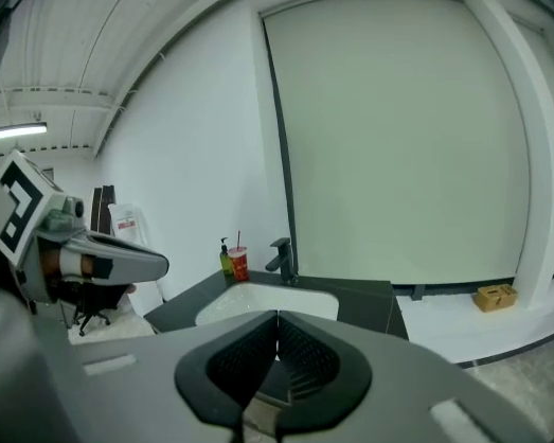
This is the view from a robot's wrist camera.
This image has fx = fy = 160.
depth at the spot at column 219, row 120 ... 0.792 m.
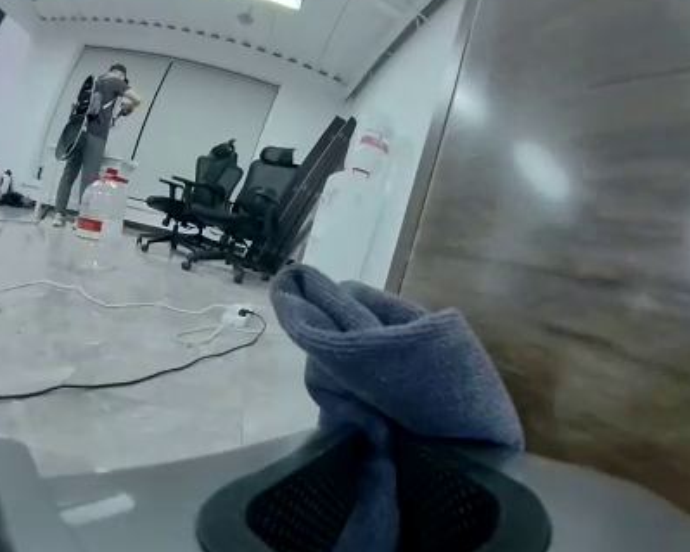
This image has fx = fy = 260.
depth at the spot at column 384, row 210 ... 1.484 m.
